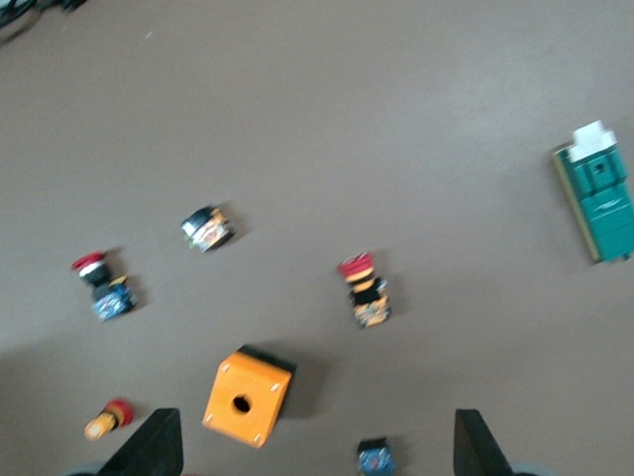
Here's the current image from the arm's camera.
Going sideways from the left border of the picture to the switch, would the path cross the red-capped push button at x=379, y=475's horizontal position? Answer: Yes
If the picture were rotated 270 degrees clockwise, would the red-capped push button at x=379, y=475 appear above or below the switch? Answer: Below
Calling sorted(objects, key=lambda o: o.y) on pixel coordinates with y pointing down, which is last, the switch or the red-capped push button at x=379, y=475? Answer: The red-capped push button
